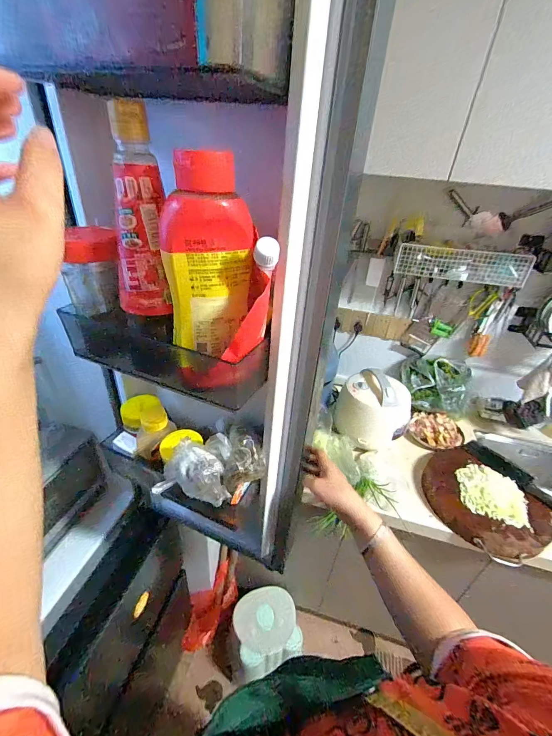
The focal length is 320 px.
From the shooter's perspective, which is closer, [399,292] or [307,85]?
[307,85]

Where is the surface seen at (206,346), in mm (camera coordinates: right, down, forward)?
(-78, -24, 354)

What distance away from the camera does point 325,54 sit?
0.260 meters

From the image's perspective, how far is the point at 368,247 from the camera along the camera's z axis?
3.472 ft

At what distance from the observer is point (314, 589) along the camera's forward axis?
135.6 cm

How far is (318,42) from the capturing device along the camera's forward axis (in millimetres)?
258

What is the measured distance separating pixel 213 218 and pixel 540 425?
132.3cm

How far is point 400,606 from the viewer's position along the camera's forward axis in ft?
1.384

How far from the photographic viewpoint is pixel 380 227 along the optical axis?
100.9 cm

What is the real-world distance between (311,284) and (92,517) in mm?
728

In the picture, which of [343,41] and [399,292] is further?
[399,292]

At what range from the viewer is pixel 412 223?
0.918 metres

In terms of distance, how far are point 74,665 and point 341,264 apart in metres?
1.252

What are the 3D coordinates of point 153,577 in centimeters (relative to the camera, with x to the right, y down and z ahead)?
(-32.2, 55.1, 82.8)

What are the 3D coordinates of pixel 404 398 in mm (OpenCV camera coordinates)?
(406, 96, 999)

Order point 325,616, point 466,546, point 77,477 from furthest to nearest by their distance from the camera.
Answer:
point 325,616
point 466,546
point 77,477

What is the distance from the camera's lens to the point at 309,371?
1.353ft

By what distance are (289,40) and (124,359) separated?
35.5 centimetres

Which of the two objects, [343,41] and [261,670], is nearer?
[343,41]

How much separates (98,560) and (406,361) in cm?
110.5

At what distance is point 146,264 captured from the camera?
331 mm

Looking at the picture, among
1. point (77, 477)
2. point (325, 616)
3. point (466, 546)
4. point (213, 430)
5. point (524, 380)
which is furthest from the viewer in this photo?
point (325, 616)

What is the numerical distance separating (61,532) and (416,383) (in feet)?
3.736
